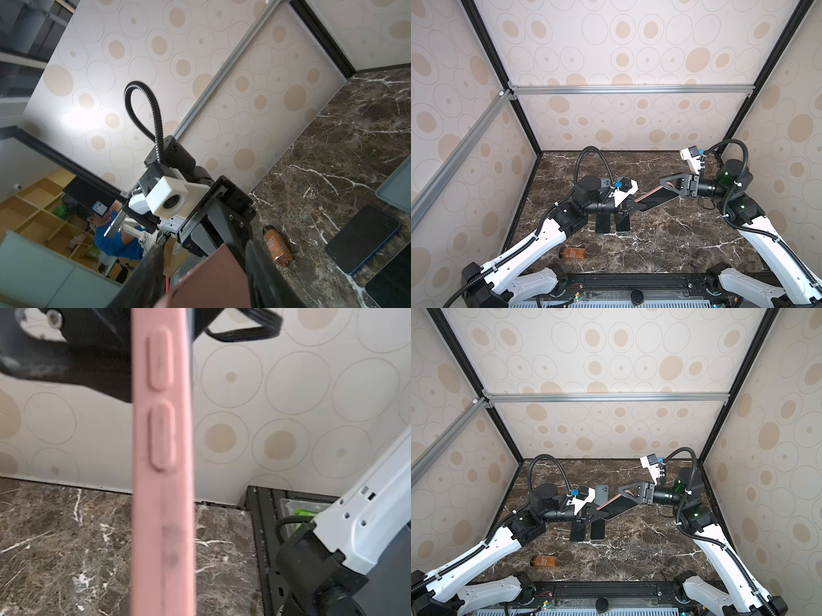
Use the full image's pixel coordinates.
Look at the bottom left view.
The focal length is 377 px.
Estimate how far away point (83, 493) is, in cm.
71.4
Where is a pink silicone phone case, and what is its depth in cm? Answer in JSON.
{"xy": [158, 507], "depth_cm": 6.4}
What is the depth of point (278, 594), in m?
0.54
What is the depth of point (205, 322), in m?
0.14
